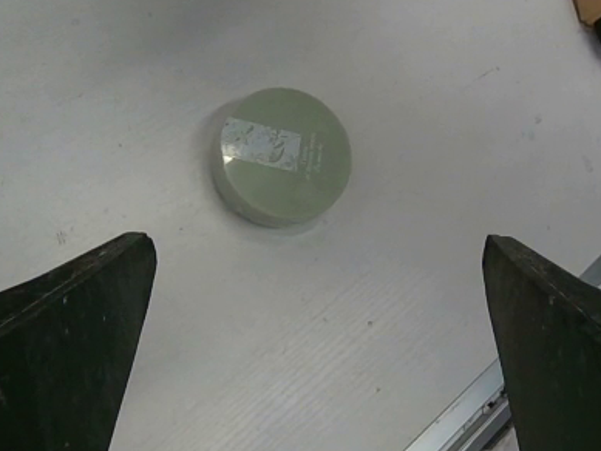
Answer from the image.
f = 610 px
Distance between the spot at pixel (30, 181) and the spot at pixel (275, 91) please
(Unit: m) 0.136 m.
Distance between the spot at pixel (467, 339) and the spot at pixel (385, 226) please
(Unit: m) 0.088 m.
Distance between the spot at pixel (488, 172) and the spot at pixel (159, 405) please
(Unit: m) 0.255 m.
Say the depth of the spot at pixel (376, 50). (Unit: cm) 40.0 cm.
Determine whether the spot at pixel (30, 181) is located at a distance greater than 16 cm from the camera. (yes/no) Yes.
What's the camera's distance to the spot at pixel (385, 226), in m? 0.376 m.
